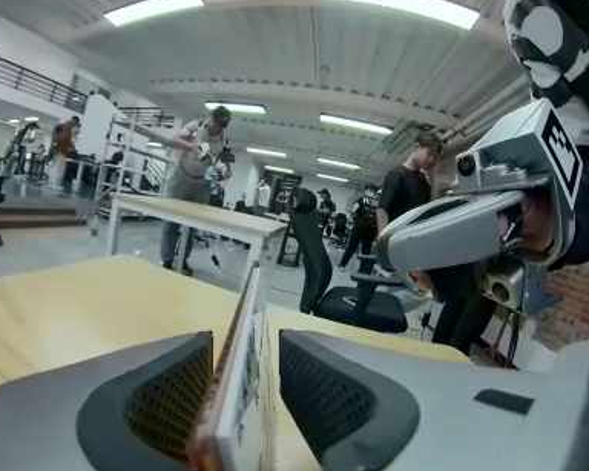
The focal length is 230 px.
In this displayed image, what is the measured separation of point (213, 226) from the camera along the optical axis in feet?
3.456

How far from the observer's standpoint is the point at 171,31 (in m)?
2.051

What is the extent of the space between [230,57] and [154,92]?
83.99 inches

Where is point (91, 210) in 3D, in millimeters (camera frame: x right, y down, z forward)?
(-3315, -374, 2910)

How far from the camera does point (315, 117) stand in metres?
4.304

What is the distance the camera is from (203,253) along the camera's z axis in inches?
122.09

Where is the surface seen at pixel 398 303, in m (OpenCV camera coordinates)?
(0.640, 0.411, 1.399)

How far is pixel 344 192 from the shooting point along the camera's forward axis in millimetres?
5567

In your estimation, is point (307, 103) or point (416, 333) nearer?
point (416, 333)

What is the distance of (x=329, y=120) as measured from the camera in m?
3.706

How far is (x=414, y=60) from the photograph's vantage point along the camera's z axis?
224.8 cm

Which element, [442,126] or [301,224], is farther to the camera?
[442,126]

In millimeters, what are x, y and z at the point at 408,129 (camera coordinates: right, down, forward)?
(2131, -1864, 3917)

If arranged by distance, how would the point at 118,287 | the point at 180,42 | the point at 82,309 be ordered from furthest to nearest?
1. the point at 180,42
2. the point at 118,287
3. the point at 82,309

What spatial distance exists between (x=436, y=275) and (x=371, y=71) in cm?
342.4

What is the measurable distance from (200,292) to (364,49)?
3124 millimetres

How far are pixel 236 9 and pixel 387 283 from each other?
9.404ft

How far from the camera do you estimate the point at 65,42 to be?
163.8 centimetres

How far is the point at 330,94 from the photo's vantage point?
3.364 m

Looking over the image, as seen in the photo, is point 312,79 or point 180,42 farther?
point 312,79

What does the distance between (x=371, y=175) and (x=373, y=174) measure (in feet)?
0.164

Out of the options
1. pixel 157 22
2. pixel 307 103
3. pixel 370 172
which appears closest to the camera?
pixel 157 22

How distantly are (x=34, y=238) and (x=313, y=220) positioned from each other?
280.3cm
